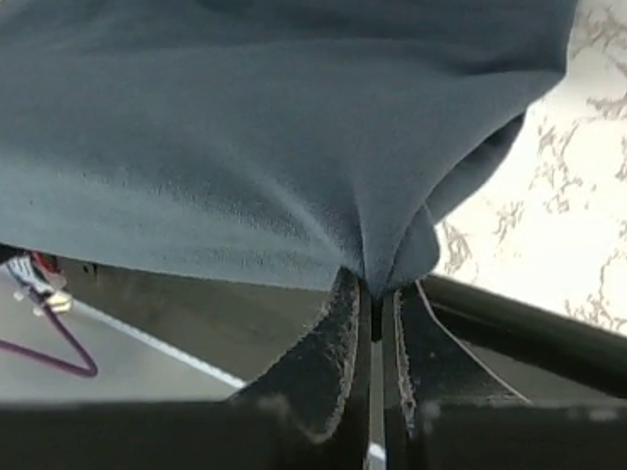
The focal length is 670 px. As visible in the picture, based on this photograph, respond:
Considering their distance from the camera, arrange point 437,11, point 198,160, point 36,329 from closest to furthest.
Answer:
1. point 198,160
2. point 437,11
3. point 36,329

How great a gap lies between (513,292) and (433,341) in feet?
0.81

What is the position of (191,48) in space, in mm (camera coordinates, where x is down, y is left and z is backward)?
(-72, 46, -258)

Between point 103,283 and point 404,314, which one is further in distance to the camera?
point 103,283

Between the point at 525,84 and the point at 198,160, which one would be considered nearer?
the point at 198,160

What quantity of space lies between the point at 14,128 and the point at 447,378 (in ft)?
0.56

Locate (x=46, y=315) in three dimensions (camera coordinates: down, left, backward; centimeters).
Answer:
(7.5, 24.9, -66.4)

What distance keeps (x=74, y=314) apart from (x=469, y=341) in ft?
1.30

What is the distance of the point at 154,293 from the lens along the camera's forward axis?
20.74 inches

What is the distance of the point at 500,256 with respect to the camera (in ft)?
1.07

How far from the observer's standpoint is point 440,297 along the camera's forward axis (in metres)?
0.37

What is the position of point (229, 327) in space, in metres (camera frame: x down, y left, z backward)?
(0.065, 0.058, -0.489)

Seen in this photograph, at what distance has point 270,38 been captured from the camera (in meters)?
0.27

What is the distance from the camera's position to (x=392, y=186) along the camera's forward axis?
13.7 cm

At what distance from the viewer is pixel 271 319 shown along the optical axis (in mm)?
456

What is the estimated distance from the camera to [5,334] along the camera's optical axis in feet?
2.46

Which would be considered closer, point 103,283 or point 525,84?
point 525,84

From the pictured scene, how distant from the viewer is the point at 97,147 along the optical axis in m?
0.19

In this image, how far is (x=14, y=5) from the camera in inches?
11.61

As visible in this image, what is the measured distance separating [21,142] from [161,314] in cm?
34.4

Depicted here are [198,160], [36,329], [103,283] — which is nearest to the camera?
[198,160]

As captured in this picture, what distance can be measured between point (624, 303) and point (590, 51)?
11.9cm

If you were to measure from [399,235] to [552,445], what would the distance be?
97 millimetres
